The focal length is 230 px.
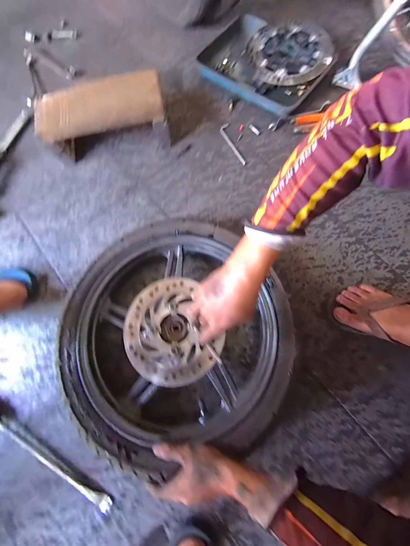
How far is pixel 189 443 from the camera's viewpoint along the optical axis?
1.303 feet

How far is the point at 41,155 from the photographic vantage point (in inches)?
25.00

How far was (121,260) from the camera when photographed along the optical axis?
19.35 inches

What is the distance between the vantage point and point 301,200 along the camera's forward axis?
24.7 cm

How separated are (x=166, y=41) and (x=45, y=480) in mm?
1183

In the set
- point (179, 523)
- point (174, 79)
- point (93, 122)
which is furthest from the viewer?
point (174, 79)

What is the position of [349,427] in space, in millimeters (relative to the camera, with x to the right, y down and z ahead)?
(274, 285, 455)

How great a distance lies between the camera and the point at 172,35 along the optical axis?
0.698 m

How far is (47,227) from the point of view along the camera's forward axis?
1.975 ft

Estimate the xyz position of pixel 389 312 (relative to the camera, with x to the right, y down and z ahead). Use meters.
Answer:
(0.354, 0.071, 0.440)

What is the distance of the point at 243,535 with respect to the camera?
43.4 centimetres

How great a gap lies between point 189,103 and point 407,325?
0.782 m

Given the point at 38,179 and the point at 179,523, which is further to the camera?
the point at 38,179

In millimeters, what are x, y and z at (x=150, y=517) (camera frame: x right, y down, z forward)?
(-93, 420, 448)

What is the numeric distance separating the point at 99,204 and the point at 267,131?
1.637 ft

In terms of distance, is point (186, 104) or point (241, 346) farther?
point (186, 104)

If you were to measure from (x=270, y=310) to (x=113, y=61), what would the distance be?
2.962 feet

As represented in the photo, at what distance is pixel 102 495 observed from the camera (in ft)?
1.530

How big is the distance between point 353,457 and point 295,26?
1.084 meters

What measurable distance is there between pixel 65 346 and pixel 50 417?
161 millimetres

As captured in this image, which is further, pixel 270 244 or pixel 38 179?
pixel 38 179

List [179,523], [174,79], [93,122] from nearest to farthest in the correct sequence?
1. [179,523]
2. [93,122]
3. [174,79]

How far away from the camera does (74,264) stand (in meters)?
0.576
